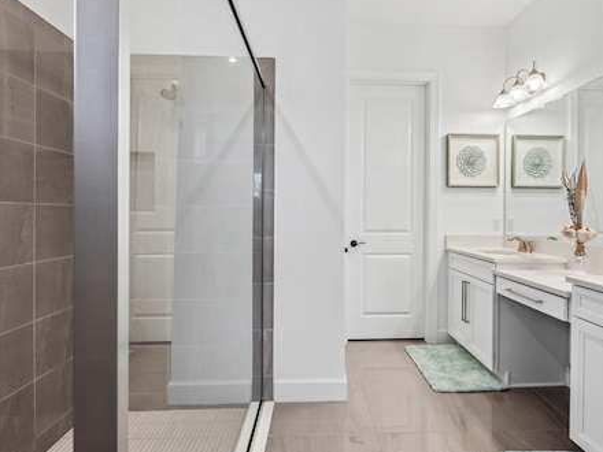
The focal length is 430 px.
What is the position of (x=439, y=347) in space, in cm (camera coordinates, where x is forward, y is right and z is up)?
(341, 112, -98)

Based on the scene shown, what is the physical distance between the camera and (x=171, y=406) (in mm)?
967

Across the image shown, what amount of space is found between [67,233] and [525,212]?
10.0 feet

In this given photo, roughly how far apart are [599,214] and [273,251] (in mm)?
1908

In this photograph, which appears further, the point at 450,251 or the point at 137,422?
the point at 450,251

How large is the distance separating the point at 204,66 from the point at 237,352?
111cm

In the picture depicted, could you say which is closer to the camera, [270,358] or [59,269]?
[59,269]

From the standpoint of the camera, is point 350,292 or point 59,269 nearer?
point 59,269

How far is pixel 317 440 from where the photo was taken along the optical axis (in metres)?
2.07

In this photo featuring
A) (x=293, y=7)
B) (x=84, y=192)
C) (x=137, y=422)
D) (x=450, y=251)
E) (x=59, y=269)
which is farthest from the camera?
(x=450, y=251)

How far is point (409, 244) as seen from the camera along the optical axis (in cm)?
367

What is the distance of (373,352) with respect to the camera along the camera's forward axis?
11.1ft

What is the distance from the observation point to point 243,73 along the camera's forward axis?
186cm

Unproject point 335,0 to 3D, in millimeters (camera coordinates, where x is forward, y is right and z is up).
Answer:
(2478, 202, 1333)

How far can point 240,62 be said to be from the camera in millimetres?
1808

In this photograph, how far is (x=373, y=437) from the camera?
2.08m

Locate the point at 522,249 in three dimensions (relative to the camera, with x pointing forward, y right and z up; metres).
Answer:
(3.19, 1.71, -0.18)

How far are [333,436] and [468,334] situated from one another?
1454 mm

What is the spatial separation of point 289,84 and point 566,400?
248 centimetres

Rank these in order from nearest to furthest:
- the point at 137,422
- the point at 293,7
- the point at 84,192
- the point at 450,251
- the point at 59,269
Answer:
1. the point at 84,192
2. the point at 137,422
3. the point at 59,269
4. the point at 293,7
5. the point at 450,251

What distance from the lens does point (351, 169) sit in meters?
3.64

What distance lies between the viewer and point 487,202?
3559 mm

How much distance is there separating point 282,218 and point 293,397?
3.45 feet
